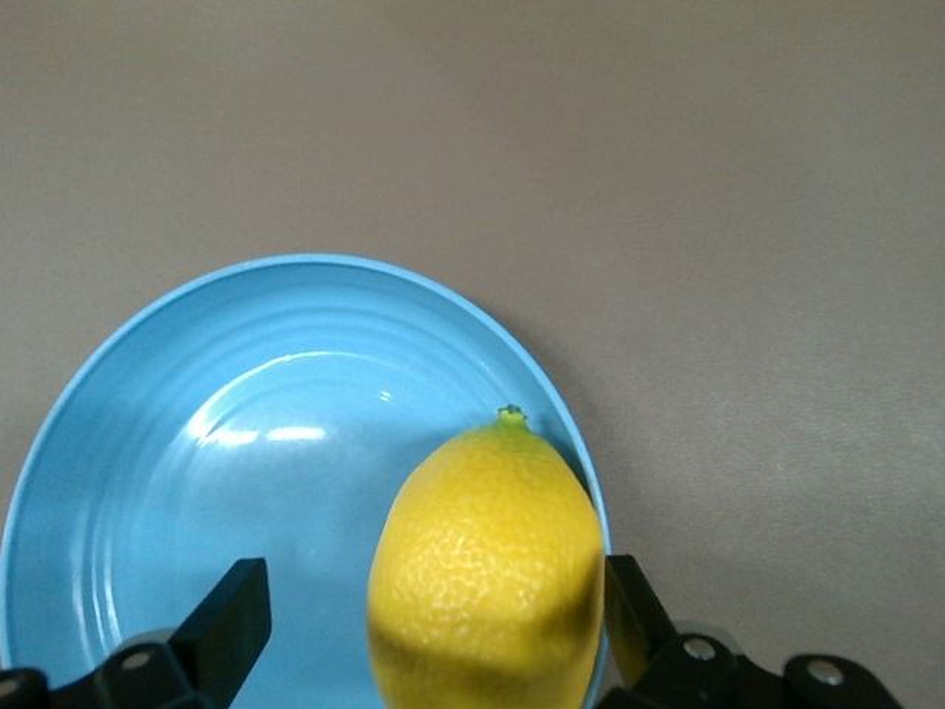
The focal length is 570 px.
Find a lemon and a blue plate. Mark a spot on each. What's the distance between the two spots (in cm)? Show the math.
Lemon: pixel (488, 582), depth ≈ 13.2 cm
Blue plate: pixel (254, 420), depth ≈ 19.8 cm
Difference in the image plane ≈ 8.5 cm
Depth difference = 19.8 - 13.2 = 6.6 cm
Straight-line distance = √(difference in the image plane² + depth difference²) = √(8.5² + 6.6²) = 10.8 cm
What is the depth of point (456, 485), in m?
0.15
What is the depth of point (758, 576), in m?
0.18
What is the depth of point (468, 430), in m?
0.18
